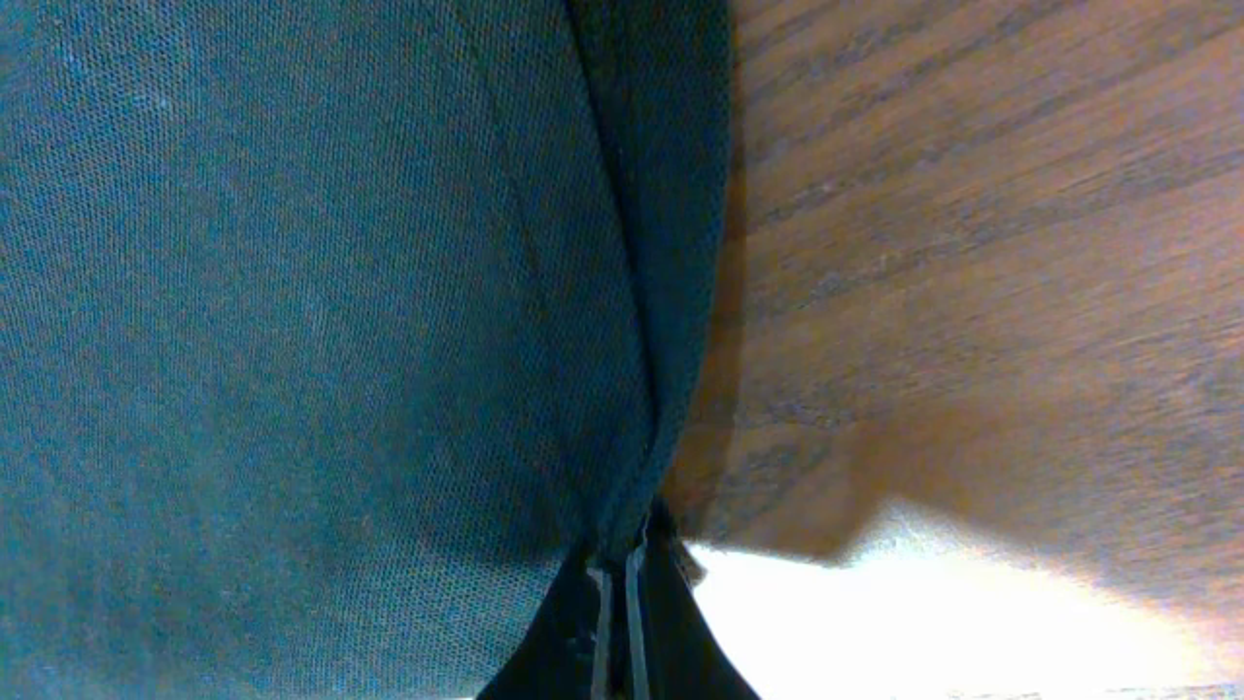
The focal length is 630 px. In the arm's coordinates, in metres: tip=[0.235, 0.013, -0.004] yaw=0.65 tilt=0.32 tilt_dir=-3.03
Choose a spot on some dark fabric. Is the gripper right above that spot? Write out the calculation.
Dark fabric: at (356, 290)
Going straight down, the gripper lands at: (625, 557)
Gap right in the image ≈ -0.044 m
Gap up in the image ≈ 0.041 m
Image right, in the arm's axes = (cos(yaw), sin(yaw)) = (cos(0.65), sin(0.65)) = (0.796, 0.605)
Image up, in the arm's axes = (-sin(yaw), cos(yaw)) = (-0.605, 0.796)
Move = gap right · image right + gap up · image up = -0.044 · (0.796, 0.605) + 0.041 · (-0.605, 0.796) = (-0.060, 0.006) m
New position = tip + move = (0.235, 0.013) + (-0.060, 0.006) = (0.175, 0.019) m
Length of the move = √((-0.060)² + 0.006²) = 0.060 m
Lined up (within 0.02 m)? 0.060 ≥ 0.02, so no
